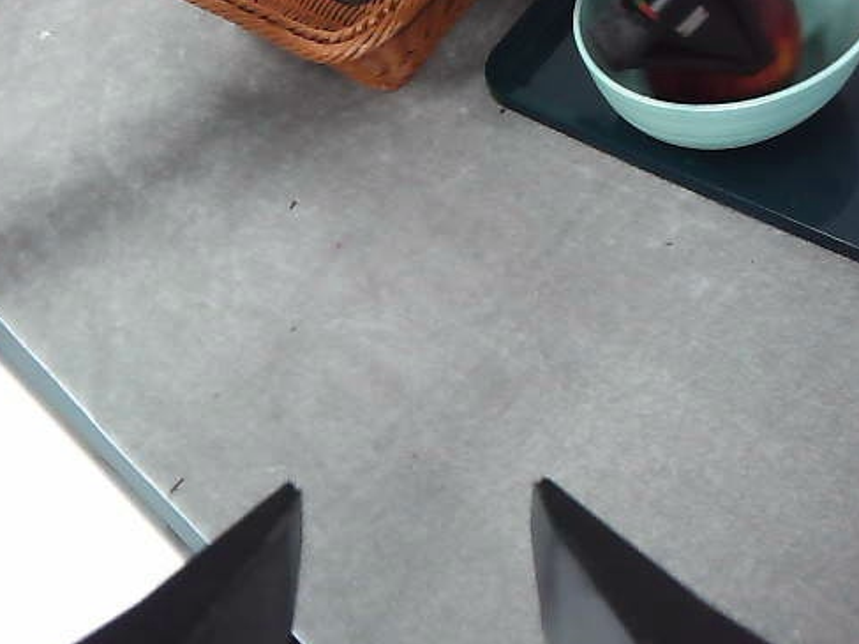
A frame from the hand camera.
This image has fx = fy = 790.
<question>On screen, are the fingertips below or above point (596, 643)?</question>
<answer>above</answer>
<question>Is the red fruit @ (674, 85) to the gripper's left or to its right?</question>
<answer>right</answer>
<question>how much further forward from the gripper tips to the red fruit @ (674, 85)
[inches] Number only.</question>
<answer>10.1</answer>
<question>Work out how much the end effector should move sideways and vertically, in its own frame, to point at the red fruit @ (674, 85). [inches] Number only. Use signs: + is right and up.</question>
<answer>4.5, 1.6</answer>
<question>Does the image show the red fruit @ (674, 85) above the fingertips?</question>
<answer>yes</answer>
